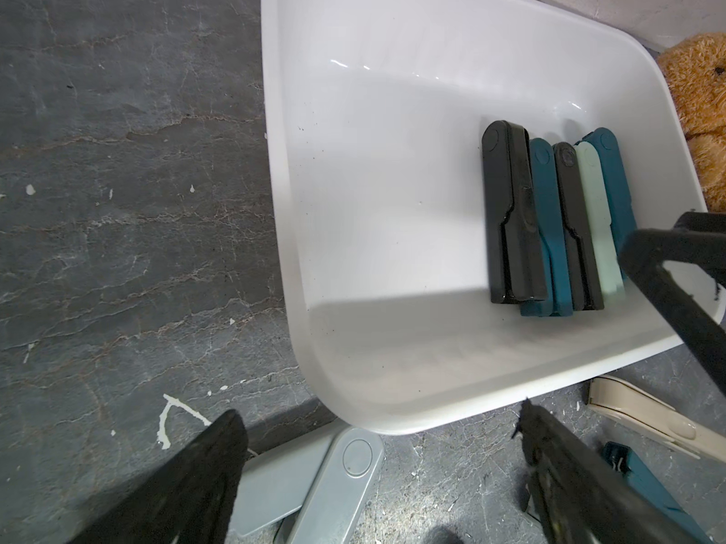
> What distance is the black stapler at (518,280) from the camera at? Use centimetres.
I'd say 22.4 centimetres.
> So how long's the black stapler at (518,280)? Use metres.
I make the black stapler at (518,280) about 0.137 metres.
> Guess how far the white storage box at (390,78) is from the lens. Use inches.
Maybe 9.6 inches.
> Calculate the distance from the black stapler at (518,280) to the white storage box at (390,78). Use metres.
Somewhere around 0.178 metres.
